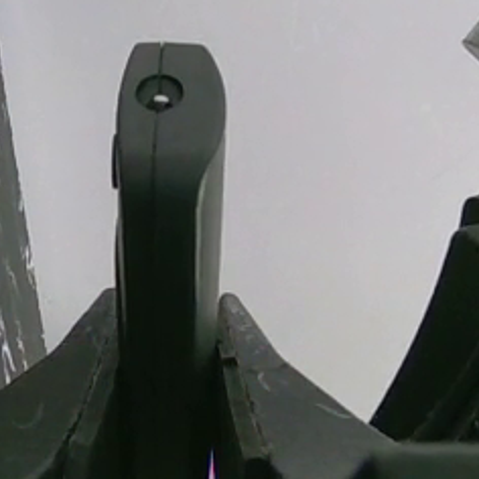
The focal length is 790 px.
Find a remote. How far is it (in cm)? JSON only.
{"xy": [171, 199], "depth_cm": 8.9}
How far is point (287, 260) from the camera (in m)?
0.799
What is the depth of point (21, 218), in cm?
73.0
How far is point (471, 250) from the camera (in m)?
0.181
